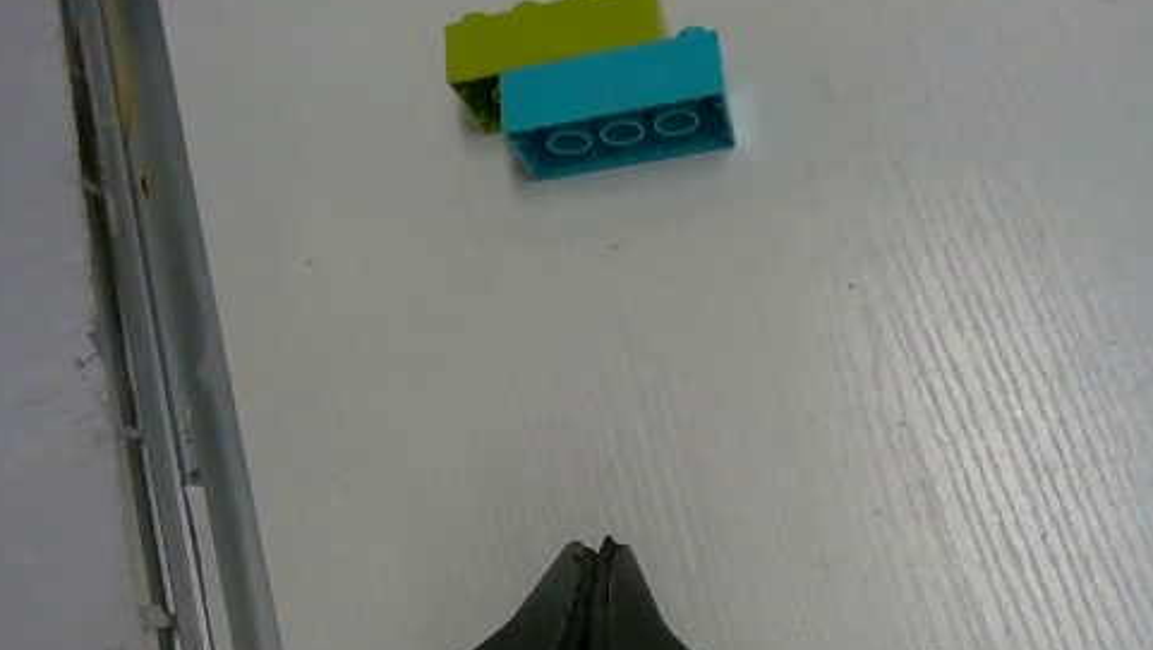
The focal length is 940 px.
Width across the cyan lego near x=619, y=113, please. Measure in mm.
35 millimetres
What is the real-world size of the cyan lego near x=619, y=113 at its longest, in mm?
64 millimetres
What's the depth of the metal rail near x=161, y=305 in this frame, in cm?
31.8 centimetres
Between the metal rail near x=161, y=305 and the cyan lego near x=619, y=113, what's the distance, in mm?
171 millimetres
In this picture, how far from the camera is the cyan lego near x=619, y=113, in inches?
10.5 inches
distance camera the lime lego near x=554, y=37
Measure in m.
0.267 metres
